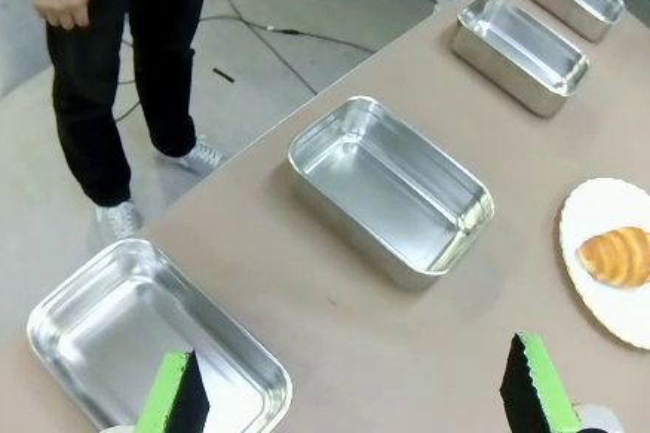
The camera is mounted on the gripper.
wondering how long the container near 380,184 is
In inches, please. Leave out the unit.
7.5
